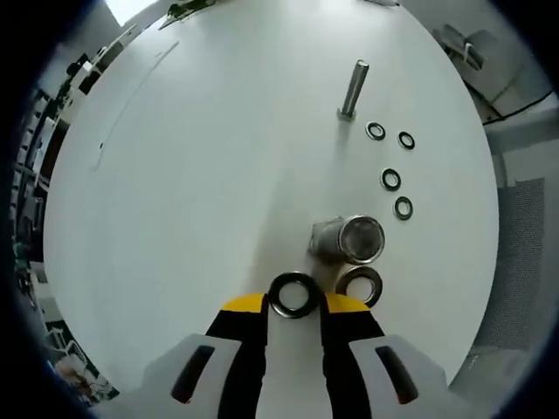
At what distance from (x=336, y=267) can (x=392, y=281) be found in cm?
5.0

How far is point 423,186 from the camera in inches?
5.32

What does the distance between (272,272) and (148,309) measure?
0.14 metres

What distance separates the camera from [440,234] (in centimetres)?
12.8

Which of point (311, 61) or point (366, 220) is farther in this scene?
point (311, 61)

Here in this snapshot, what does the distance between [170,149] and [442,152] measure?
282mm

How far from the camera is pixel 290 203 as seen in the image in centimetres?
13.6

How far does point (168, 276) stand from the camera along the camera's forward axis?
0.423 feet

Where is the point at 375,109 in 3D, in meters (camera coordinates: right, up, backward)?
(0.082, 0.102, -0.149)

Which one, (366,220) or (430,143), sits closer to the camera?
(366,220)

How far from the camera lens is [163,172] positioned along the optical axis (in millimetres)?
144

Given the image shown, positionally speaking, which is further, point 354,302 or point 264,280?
point 264,280

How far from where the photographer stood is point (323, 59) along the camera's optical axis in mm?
163

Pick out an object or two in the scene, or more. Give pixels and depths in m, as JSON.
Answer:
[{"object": "threaded stud", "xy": [353, 88], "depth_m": 0.109}, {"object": "large black washer", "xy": [293, 294], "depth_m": 0.125}, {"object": "short metal cylinder", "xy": [349, 238], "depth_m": 0.066}, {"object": "white table", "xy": [201, 174], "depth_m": 0.142}]

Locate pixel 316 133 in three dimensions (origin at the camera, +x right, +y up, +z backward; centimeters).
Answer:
(2.0, 6.7, -14.5)

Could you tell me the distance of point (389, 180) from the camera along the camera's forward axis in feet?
0.45

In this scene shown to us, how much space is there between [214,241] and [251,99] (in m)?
0.14

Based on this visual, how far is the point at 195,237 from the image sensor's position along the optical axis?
13.4 cm
